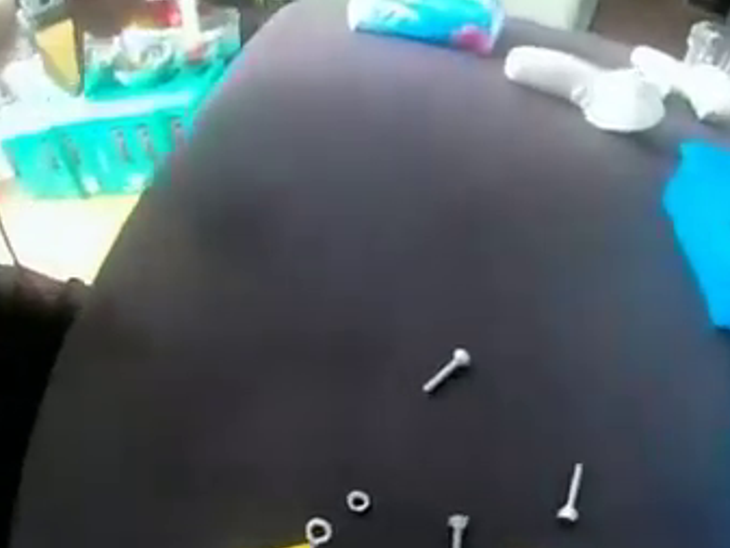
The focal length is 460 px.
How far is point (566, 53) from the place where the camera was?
1.339 feet

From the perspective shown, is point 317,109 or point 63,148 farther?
point 63,148

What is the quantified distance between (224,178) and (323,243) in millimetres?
86

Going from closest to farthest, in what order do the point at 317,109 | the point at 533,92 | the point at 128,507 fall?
the point at 128,507, the point at 317,109, the point at 533,92

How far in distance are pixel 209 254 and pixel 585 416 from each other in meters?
0.20

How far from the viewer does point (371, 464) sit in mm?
166

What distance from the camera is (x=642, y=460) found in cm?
16.1

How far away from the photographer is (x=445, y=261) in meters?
0.23

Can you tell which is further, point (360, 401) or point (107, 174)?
point (107, 174)

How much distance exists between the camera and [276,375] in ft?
0.62

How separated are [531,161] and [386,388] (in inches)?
7.33

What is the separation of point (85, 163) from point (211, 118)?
128.3 centimetres

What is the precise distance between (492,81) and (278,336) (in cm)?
28.1

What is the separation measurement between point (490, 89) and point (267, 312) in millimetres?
257

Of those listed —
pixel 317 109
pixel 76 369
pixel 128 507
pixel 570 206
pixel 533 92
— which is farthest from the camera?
pixel 533 92

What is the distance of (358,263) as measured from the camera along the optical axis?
228 mm

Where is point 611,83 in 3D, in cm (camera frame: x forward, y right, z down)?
(30.6, 18.8, -16.0)

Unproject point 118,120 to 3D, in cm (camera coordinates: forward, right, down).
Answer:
(116.0, -72.8, -47.0)

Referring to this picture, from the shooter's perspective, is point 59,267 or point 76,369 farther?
point 59,267

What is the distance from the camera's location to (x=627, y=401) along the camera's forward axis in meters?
0.18

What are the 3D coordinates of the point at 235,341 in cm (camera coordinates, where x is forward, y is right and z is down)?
(20.0, -5.9, 2.9)

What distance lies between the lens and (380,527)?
0.15 meters

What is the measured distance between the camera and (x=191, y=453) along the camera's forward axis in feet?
0.55
